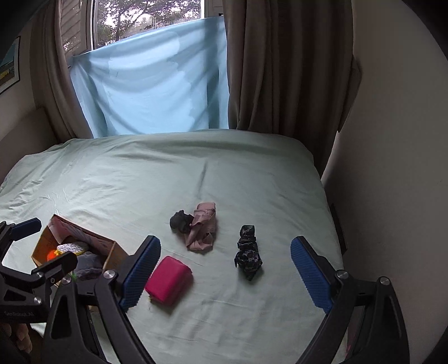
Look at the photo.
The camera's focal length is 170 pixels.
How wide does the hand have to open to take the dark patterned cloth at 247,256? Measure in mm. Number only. 47
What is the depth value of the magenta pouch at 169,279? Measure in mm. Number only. 278
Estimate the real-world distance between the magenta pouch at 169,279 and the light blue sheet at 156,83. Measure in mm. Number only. 908
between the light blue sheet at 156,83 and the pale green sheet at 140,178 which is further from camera light blue sheet
